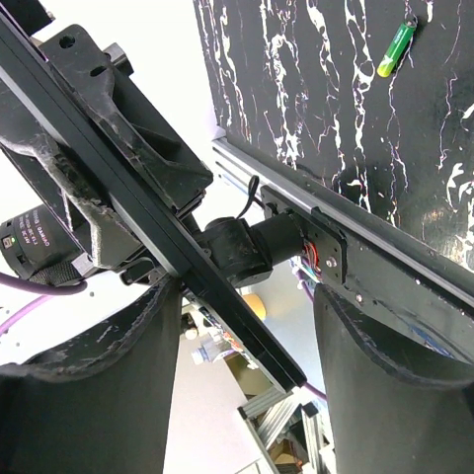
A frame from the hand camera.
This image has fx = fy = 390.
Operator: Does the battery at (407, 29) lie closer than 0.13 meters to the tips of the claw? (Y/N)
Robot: N
